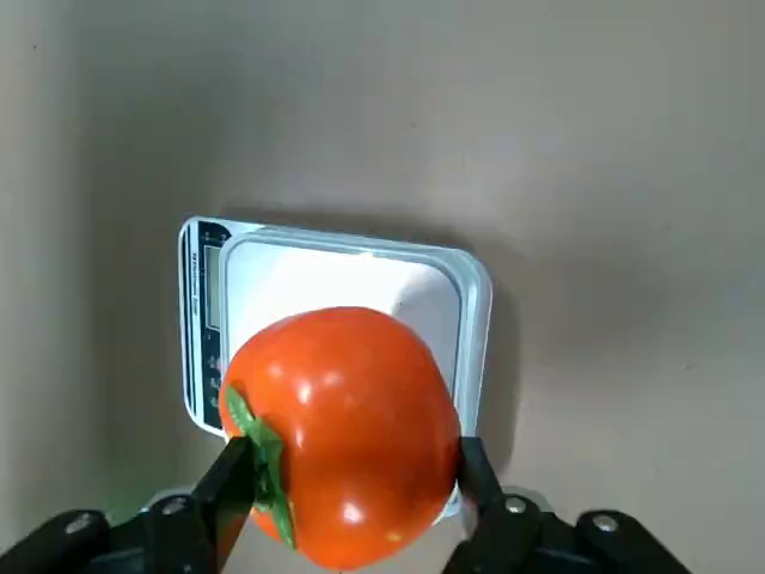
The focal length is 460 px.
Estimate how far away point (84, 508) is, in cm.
43.8
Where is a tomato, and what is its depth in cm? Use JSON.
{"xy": [341, 379], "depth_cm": 12.6}
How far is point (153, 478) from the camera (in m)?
0.384
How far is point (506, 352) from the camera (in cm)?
23.6
